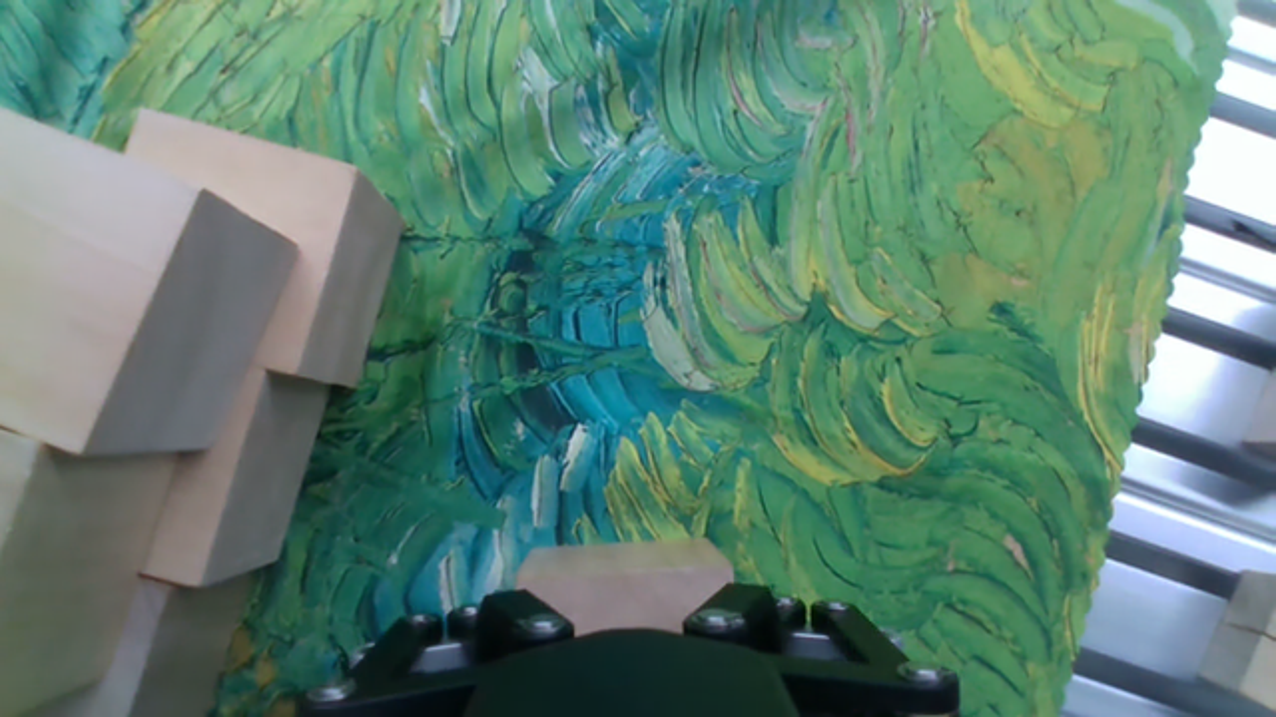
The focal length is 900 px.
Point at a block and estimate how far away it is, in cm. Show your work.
Position in the image: (144, 275)
Edge pixels: (49, 442), (153, 168)
Size in the image = sqrt((153 - 49)^2 + (442 - 168)^2) = 293 px
True size: about 5.7 cm
Distance from the camera = focal length * true size / size in the image = 900 * 5.7 / 293 = 17.5 cm
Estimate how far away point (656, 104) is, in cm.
30.6
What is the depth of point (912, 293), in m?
0.304
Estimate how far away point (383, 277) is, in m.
0.287
